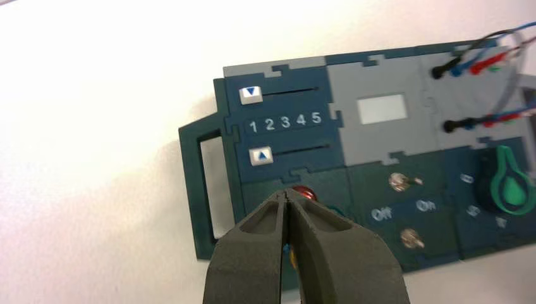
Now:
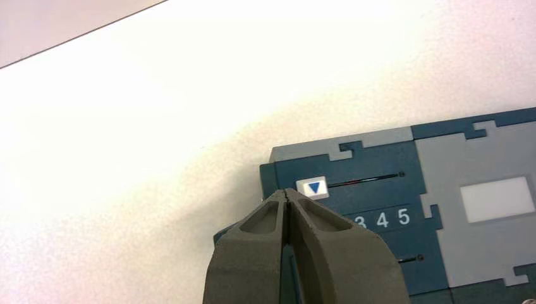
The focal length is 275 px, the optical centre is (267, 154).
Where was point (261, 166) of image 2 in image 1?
[215, 80]
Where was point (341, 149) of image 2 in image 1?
[273, 70]
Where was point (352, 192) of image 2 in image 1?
[280, 99]
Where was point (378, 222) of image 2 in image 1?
[298, 120]
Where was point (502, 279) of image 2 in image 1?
[381, 161]
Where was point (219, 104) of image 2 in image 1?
[185, 48]
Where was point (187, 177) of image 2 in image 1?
[158, 105]
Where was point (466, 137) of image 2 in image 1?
[363, 65]
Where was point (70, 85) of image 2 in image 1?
[53, 26]
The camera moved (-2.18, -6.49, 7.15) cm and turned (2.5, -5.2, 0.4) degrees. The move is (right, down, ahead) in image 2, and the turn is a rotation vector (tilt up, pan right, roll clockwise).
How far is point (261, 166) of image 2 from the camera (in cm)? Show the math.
In image 1: (215, 80)
Lens distortion: small
Without the rotation = (215, 80) rotated by (-2.5, 5.2, -0.4) degrees = (240, 94)
Shift in y = 94 - 166 = -72 px
Pixels from centre = 94 - 154 = -60 px
Depth = (focal length * move down - pixels from centre * move ahead) / shift = (275 * (-6.49) - (-60) * 7.15) / (-72) = (-1784.75 - (-429)) / (-72) = -1355.75 / (-72) = 18.8 cm
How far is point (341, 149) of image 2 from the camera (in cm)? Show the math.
In image 1: (273, 70)
Lens distortion: small
Without the rotation = (273, 70) rotated by (-2.5, 5.2, -0.4) degrees = (297, 82)
Shift in y = 82 - 149 = -67 px
Pixels from centre = 82 - 154 = -72 px
Depth = (focal length * move down - pixels from centre * move ahead) / shift = (275 * (-6.49) - (-72) * 7.15) / (-67) = (-1784.75 - (-514.8)) / (-67) = -1269.95 / (-67) = 19.0 cm
